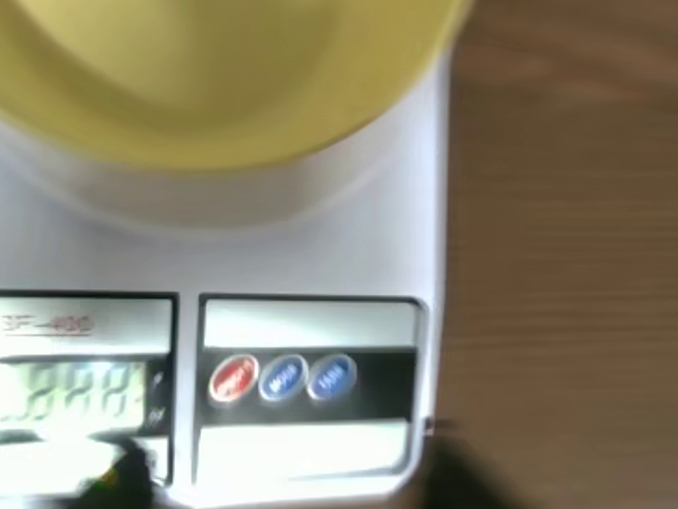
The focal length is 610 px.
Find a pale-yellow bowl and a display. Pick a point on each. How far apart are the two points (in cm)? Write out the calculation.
Pale-yellow bowl: pixel (182, 45), depth ≈ 14.7 cm
Display: pixel (58, 398), depth ≈ 15.9 cm
Offset in the image plane ≈ 9.6 cm
Depth offset = 15.9 - 14.7 = 1.2 cm
Total distance = √(offset in the image plane² + depth offset²) = √(9.6² + 1.2²) = 9.7 cm
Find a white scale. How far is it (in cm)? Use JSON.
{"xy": [207, 322], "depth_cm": 16.7}
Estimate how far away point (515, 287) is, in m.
0.217
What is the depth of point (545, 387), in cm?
21.9
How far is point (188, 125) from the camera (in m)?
0.141
